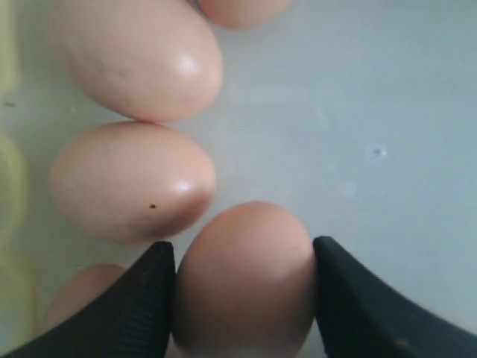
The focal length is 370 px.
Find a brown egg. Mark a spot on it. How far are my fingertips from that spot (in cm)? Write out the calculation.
Where the fingertips would meet: pixel (242, 267), depth ≈ 12.0 cm
Brown egg: pixel (246, 291), depth ≈ 9.2 cm
Ahead = object depth - fingertip depth = 9.2 - 12.0 = -2.8 cm
Right of the fingertips ≈ 0.1 cm
Down from the fingertips ≈ -0.2 cm
Total distance = √(ahead² + right² + down²) = √((-2.8)² + 0.1² + (-0.2)²) = 2.8 cm
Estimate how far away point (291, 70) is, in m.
0.146
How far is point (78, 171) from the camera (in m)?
0.111
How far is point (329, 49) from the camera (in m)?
0.142
